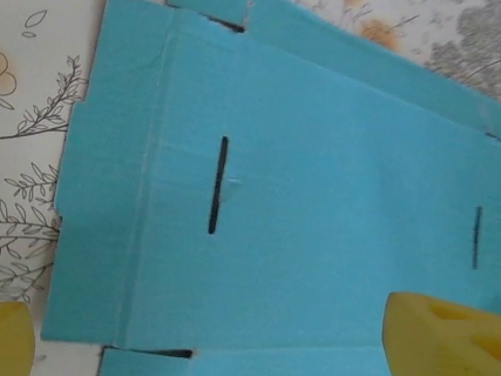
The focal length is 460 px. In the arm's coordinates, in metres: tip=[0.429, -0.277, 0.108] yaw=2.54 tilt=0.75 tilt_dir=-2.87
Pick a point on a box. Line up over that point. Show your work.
Box: at (286, 222)
Going straight down, the gripper lands at: (87, 267)
Offset right in the image ≈ 0.093 m
Offset up in the image ≈ 0.012 m
Image right, in the arm's axes = (cos(yaw), sin(yaw)) = (cos(2.54), sin(2.54)) = (-0.824, 0.566)
Image up, in the arm's axes = (-sin(yaw), cos(yaw)) = (-0.566, -0.824)
Move = offset right × image right + offset up × image up = 0.093 × (-0.824, 0.566) + 0.012 × (-0.566, -0.824) = (-0.083, 0.043) m
Goal = tip + move = (0.429, -0.277) + (-0.083, 0.043) = (0.346, -0.234) m
Distance to move = √((-0.083)² + 0.043²) = 0.093 m
Lined up before moving (within 0.02 m)? 0.093 ≥ 0.02, so no
